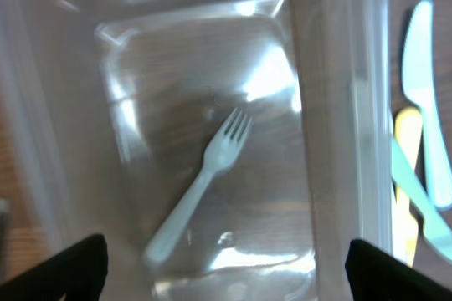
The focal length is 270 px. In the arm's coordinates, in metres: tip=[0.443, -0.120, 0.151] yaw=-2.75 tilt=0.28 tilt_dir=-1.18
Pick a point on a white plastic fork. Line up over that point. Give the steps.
White plastic fork: at (223, 150)
Where the gripper would land: (227, 159)
Error right in the picture ~ -0.003 m
Error up in the picture ~ 0.008 m
Picture right, in the arm's axes = (cos(yaw), sin(yaw)) = (cos(-2.75), sin(-2.75)) = (-0.924, -0.382)
Picture up, in the arm's axes = (-sin(yaw), cos(yaw)) = (0.382, -0.924)
Move = error right * picture right + error up * picture up = -0.003 * (-0.924, -0.382) + 0.008 * (0.382, -0.924) = (0.006, -0.006) m
Target = tip + move = (0.443, -0.120) + (0.006, -0.006) = (0.449, -0.126) m
Length of the move = sqrt(0.006**2 + (-0.006)**2) = 0.008 m
Lined up already (within 0.02 m)? 0.008 < 0.02, so yes
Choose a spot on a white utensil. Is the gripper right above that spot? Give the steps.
White utensil: at (418, 73)
Where the gripper would land: (227, 159)
Error right in the picture ~ 0.157 m
Error up in the picture ~ 0.076 m
Picture right, in the arm's axes = (cos(yaw), sin(yaw)) = (cos(-2.75), sin(-2.75)) = (-0.924, -0.382)
Picture up, in the arm's axes = (-sin(yaw), cos(yaw)) = (0.382, -0.924)
Move = error right * picture right + error up * picture up = 0.157 * (-0.924, -0.382) + 0.076 * (0.382, -0.924) = (-0.116, -0.130) m
Target = tip + move = (0.443, -0.120) + (-0.116, -0.130) = (0.327, -0.250) m
Length of the move = sqrt((-0.116)**2 + (-0.130)**2) = 0.174 m
Lined up (within 0.02 m)? 0.174 >= 0.02, so no
